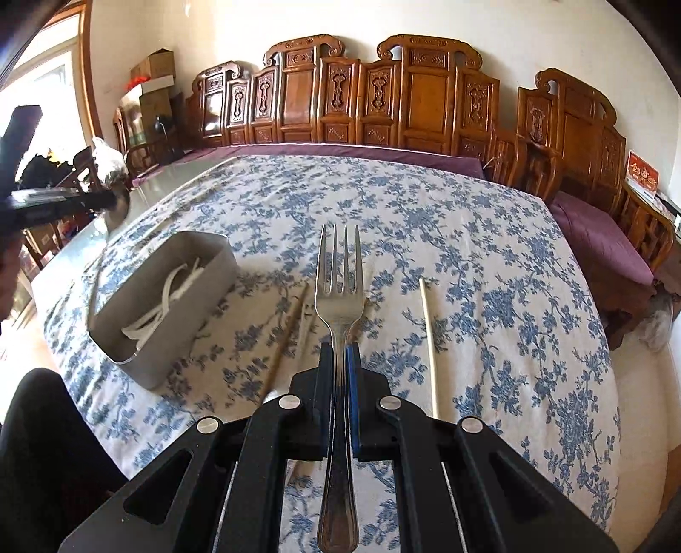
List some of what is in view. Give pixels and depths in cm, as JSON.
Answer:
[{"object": "metal fork", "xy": [340, 306], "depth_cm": 14.5}, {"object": "counter", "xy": [490, 255], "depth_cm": 34.9}]

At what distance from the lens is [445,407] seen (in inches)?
7.90

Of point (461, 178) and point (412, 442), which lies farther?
point (461, 178)

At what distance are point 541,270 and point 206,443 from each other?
0.447 m

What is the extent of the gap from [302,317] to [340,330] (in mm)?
150

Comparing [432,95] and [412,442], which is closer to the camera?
[412,442]

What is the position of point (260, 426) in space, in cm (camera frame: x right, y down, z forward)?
(-2.2, 3.9, 6.4)

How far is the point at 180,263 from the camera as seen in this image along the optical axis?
0.348 metres

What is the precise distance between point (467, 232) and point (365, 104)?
1.092 meters

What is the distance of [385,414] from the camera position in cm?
7.1

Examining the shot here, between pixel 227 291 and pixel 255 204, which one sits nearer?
pixel 227 291

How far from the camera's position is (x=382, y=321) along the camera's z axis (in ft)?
0.897

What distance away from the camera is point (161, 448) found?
6.62 inches

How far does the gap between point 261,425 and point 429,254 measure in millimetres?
337

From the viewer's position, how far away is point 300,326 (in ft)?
0.895

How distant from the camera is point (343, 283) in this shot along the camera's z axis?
0.154 meters

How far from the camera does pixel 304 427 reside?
7.0 cm

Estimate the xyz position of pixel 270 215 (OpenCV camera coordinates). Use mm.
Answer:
(-123, -128, 447)
